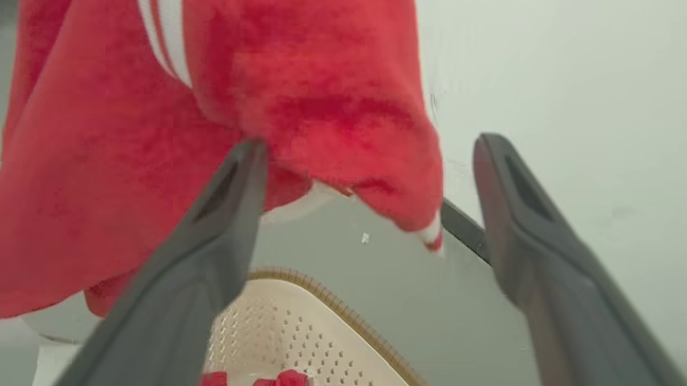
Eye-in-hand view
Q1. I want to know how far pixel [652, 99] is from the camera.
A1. 47.3 cm.

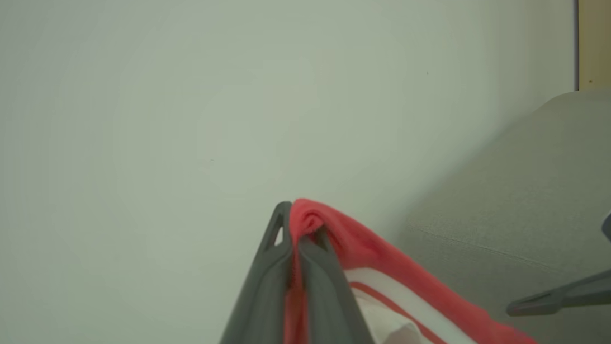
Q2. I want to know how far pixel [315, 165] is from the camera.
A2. 58.7 cm.

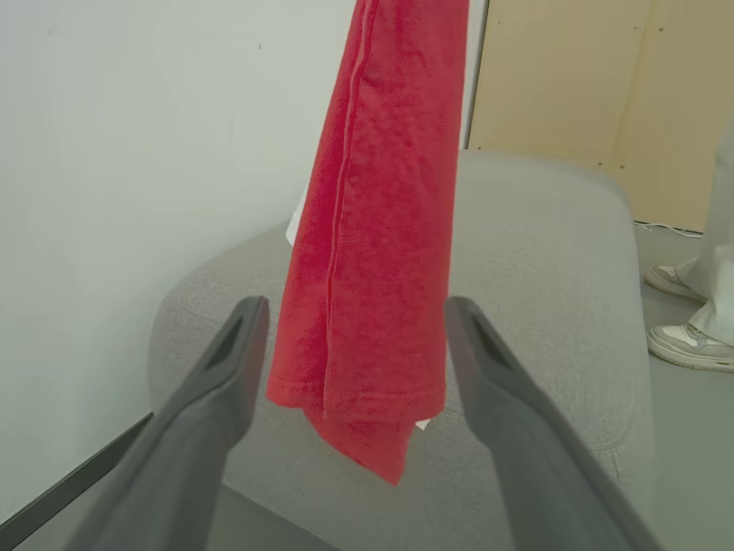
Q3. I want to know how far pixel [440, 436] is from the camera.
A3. 37.3 cm.

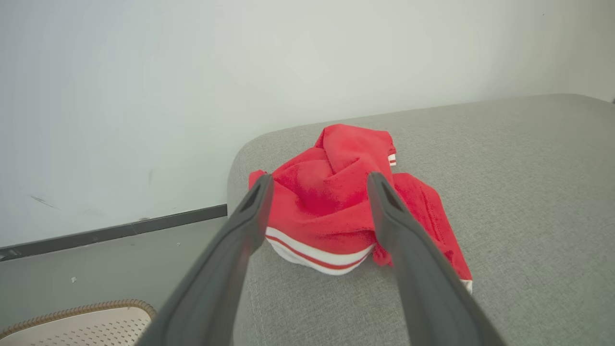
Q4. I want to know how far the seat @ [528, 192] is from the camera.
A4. 28.5 cm.

